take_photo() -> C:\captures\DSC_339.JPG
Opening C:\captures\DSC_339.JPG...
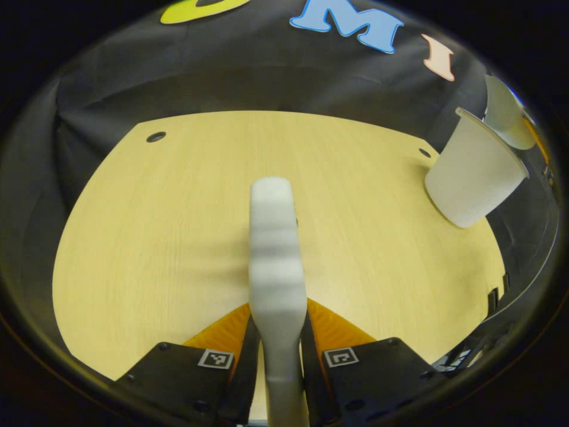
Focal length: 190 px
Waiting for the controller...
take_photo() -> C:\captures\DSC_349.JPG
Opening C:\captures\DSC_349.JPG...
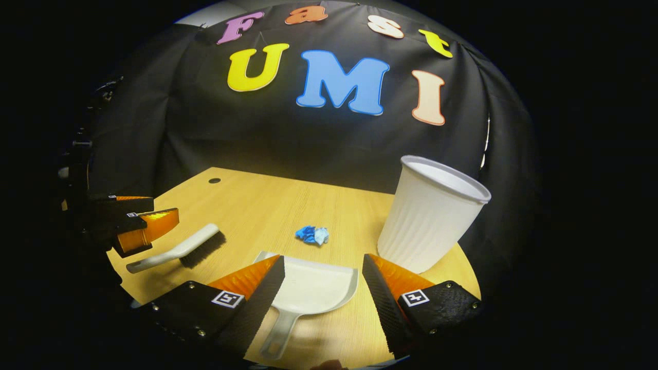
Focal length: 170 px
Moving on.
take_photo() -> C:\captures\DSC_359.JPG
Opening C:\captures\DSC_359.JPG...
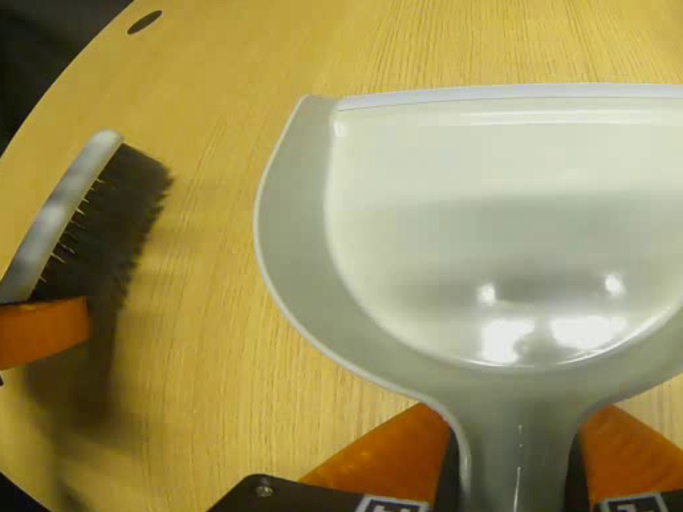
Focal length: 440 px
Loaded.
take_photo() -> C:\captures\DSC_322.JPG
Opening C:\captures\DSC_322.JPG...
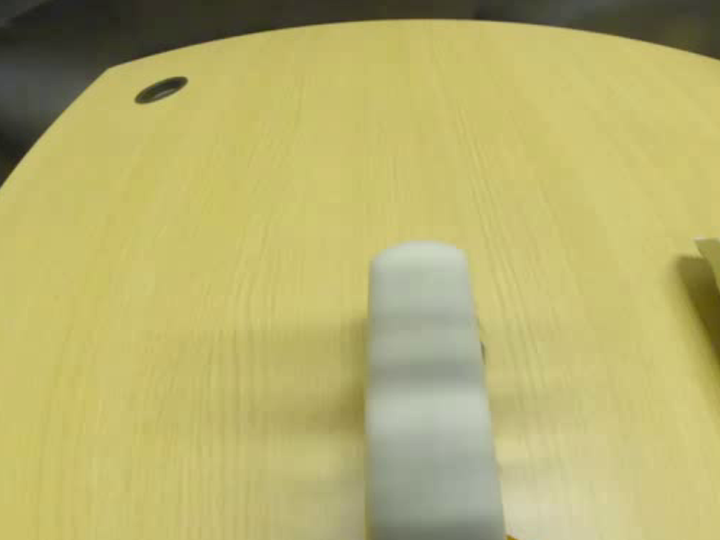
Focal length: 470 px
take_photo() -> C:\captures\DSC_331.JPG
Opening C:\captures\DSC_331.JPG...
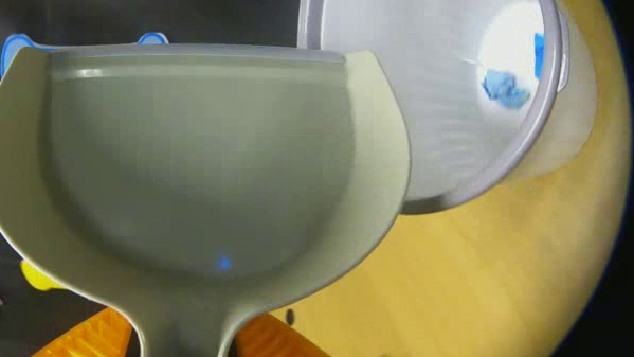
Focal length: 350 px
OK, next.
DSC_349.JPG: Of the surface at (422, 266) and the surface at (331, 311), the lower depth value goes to the surface at (331, 311).
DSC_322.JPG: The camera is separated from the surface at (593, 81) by 36.0cm.
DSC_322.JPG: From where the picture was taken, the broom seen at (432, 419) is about 11.1cm away.
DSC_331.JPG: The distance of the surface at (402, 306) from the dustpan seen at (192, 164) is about 33.7cm.
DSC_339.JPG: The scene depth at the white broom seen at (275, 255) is 11.4cm.
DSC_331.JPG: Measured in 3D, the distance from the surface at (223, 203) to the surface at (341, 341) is 42.6cm.
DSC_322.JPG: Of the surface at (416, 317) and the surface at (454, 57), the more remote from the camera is the surface at (454, 57).
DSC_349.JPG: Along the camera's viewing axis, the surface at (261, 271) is 10.8cm out.
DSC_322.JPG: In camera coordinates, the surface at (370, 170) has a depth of 28.7cm.
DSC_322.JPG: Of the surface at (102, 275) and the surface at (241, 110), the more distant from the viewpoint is the surface at (241, 110).
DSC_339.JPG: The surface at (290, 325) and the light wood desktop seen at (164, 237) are 23.0cm apart.
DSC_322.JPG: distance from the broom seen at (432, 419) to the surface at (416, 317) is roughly 3.6cm
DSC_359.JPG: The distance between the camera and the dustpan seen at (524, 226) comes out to 14.7cm.
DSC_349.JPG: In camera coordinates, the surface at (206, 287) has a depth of 6.6cm.
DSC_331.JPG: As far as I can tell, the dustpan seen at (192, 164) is 14.2cm from the camera.
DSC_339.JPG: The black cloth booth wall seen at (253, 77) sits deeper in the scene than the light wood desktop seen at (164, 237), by 17.0cm.
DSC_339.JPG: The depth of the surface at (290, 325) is 9.3cm.
